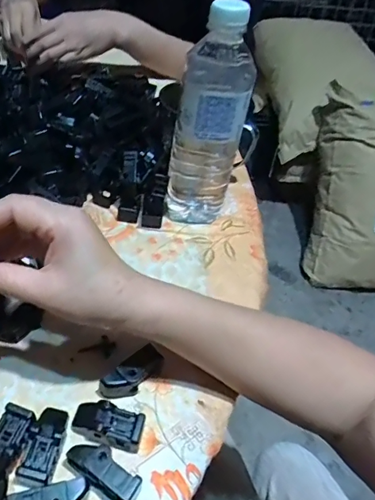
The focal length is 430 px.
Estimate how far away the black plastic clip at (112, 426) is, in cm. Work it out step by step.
Edge pixels: (75, 412), (141, 434)
Real size: about 4.8 cm
Size in pixels = sqrt((141 - 75)^2 + (434 - 412)^2) = 70 px
Depth = focal length * real size / size in pixels = 430 * 4.8 / 70 = 29.5 cm
